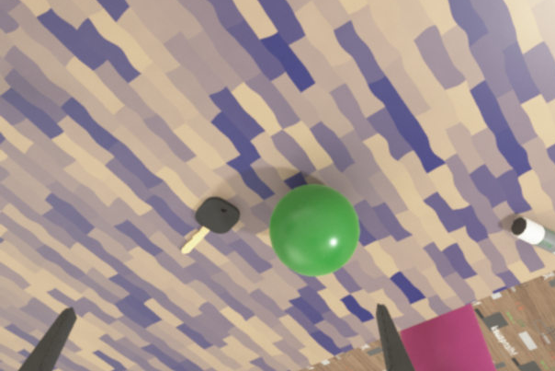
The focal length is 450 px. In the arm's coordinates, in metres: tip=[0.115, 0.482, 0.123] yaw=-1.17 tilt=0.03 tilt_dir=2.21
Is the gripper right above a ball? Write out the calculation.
Ball: at (314, 230)
Where the gripper would land: (261, 110)
Error right in the picture ~ 0.031 m
Error up in the picture ~ -0.049 m
Picture right, in the arm's axes = (cos(yaw), sin(yaw)) = (cos(-1.17), sin(-1.17)) = (0.390, -0.921)
Picture up, in the arm's axes = (-sin(yaw), cos(yaw)) = (0.921, 0.390)
Move = error right * picture right + error up * picture up = 0.031 * (0.390, -0.921) + (-0.049) * (0.921, 0.390) = (-0.033, -0.048) m
Target = tip + move = (0.115, 0.482) + (-0.033, -0.048) = (0.082, 0.434) m
Distance to move = sqrt((-0.033)**2 + (-0.048)**2) = 0.058 m
Lined up (within 0.02 m)? 0.058 >= 0.02, so no
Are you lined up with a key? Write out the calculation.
Key: at (213, 219)
Where the gripper would land: (261, 110)
Error right in the picture ~ -0.037 m
Error up in the picture ~ -0.083 m
Picture right, in the arm's axes = (cos(yaw), sin(yaw)) = (cos(-1.17), sin(-1.17)) = (0.390, -0.921)
Picture up, in the arm's axes = (-sin(yaw), cos(yaw)) = (0.921, 0.390)
Move = error right * picture right + error up * picture up = -0.037 * (0.390, -0.921) + (-0.083) * (0.921, 0.390) = (-0.091, 0.002) m
Target = tip + move = (0.115, 0.482) + (-0.091, 0.002) = (0.024, 0.484) m
Distance to move = sqrt((-0.091)**2 + 0.002**2) = 0.091 m
Lined up (within 0.02 m)? 0.091 >= 0.02, so no
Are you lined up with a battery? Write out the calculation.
Battery: at (546, 238)
Where the gripper would land: (261, 110)
Error right in the picture ~ 0.189 m
Error up in the picture ~ -0.088 m
Picture right, in the arm's axes = (cos(yaw), sin(yaw)) = (cos(-1.17), sin(-1.17)) = (0.390, -0.921)
Picture up, in the arm's axes = (-sin(yaw), cos(yaw)) = (0.921, 0.390)
Move = error right * picture right + error up * picture up = 0.189 * (0.390, -0.921) + (-0.088) * (0.921, 0.390) = (-0.007, -0.208) m
Target = tip + move = (0.115, 0.482) + (-0.007, -0.208) = (0.108, 0.274) m
Distance to move = sqrt((-0.007)**2 + (-0.208)**2) = 0.208 m
Lined up (within 0.02 m)? 0.208 >= 0.02, so no
